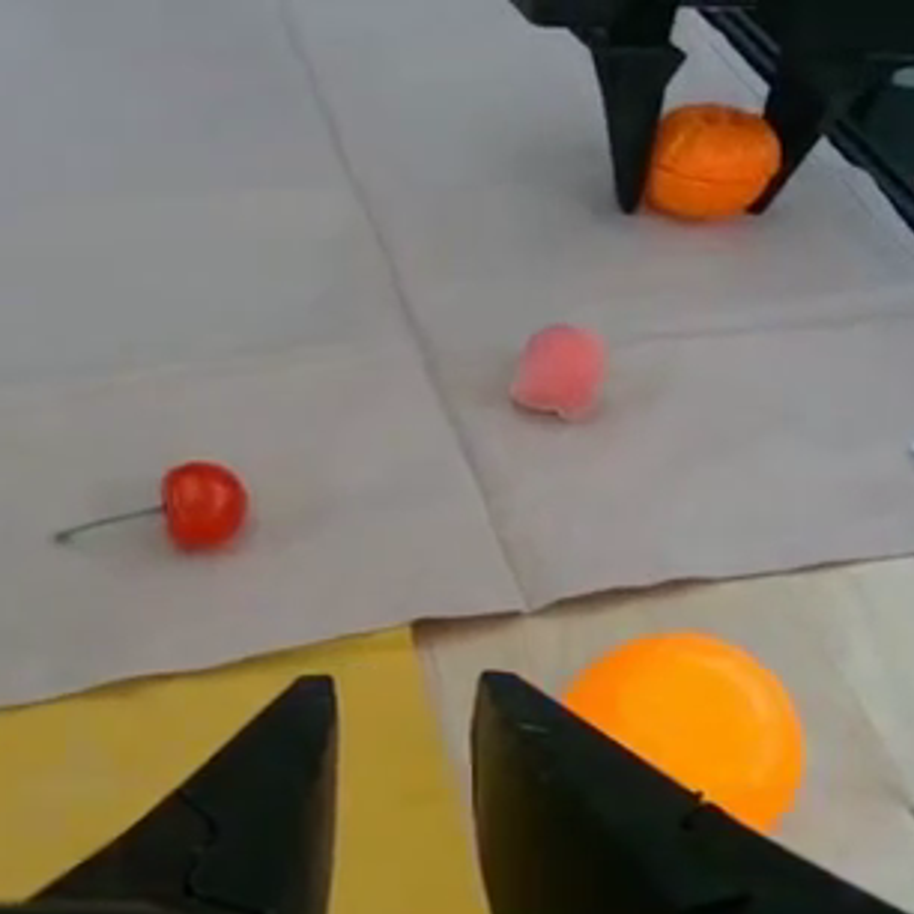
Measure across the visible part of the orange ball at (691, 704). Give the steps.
Actual span ~ 4.8 cm
Edge pixels: (613, 651), (801, 778)
Span in the image = sqrt((801 - 613)**2 + (778 - 651)**2) = 227 px
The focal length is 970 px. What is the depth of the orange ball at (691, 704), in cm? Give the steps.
Distance = focal length * actual span / span in the image = 970 * 4.8 / 227 = 20.5 cm
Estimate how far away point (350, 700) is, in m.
0.26
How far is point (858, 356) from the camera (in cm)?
35.6
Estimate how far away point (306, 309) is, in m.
0.35
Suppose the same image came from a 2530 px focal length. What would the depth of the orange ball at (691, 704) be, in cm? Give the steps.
Distance = focal length * actual span / span in the image = 2530 * 4.8 / 227 = 53.5 cm
